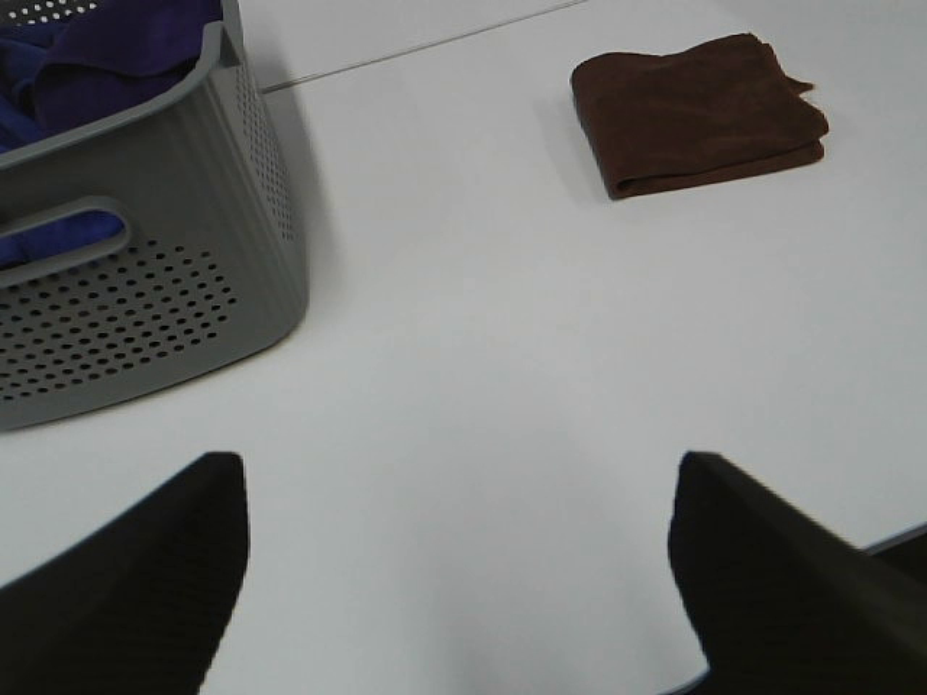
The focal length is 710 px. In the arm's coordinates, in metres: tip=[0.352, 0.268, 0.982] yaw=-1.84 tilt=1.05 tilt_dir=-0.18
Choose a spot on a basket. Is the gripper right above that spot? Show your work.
Basket: at (118, 319)
Spot straight below the gripper: below the image
Error right in the image ≈ -0.215 m
Error up in the image ≈ 0.202 m
Image right, in the arm's axes = (cos(yaw), sin(yaw)) = (cos(-1.84), sin(-1.84)) = (-0.266, -0.964)
Image up, in the arm's axes = (-sin(yaw), cos(yaw)) = (0.964, -0.266)
Move = error right · image right + error up · image up = -0.215 · (-0.266, -0.964) + 0.202 · (0.964, -0.266) = (0.252, 0.154) m
New position = tip + move = (0.352, 0.268) + (0.252, 0.154) = (0.604, 0.422) m
Distance to move = √(0.252² + 0.154²) = 0.295 m
Lined up (within 0.02 m)? 0.295 ≥ 0.02, so no
